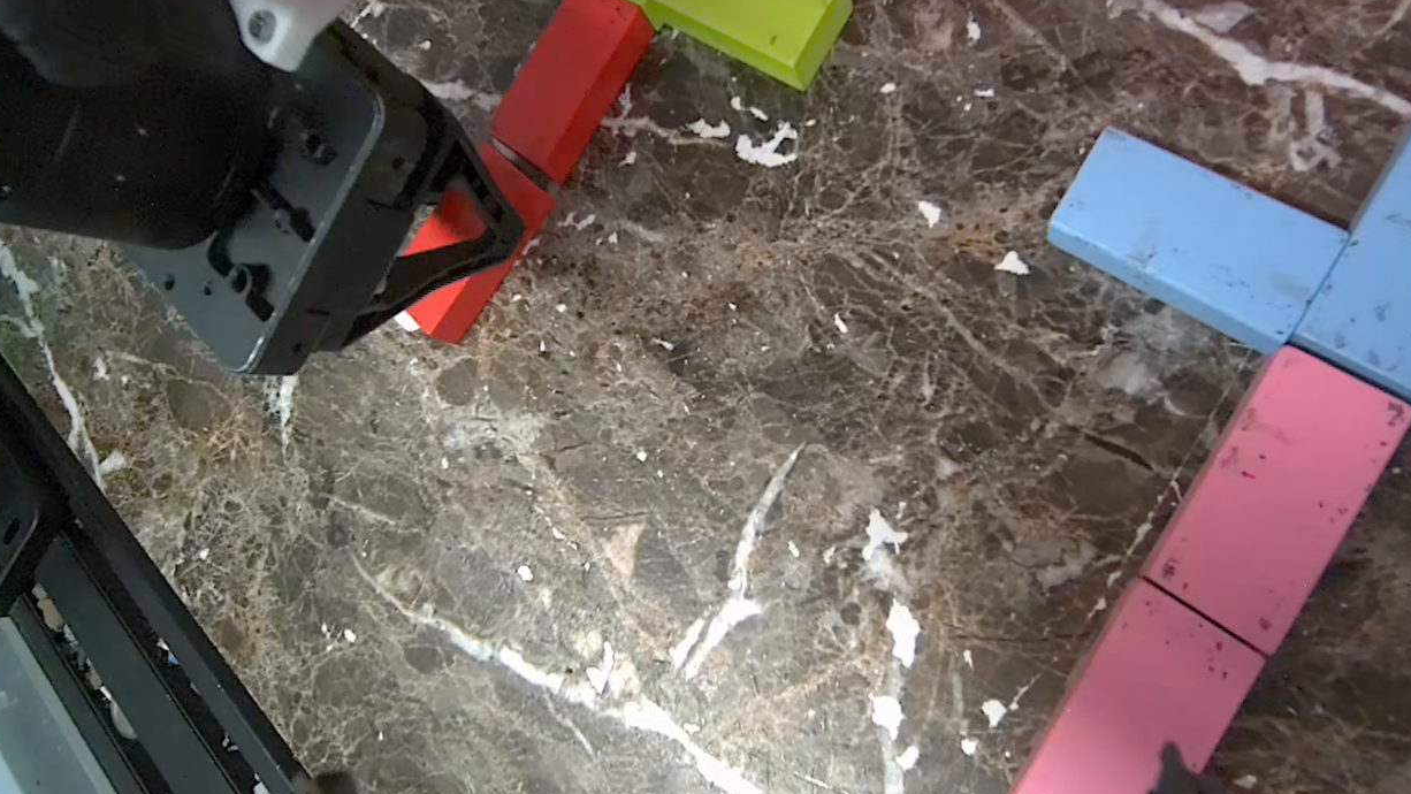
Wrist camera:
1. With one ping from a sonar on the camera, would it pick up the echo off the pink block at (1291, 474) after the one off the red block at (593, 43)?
no
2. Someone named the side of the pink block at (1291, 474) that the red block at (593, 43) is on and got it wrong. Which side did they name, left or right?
right
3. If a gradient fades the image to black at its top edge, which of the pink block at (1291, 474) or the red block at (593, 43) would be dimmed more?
the red block
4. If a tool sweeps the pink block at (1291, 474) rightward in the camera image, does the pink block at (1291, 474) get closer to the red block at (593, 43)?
no
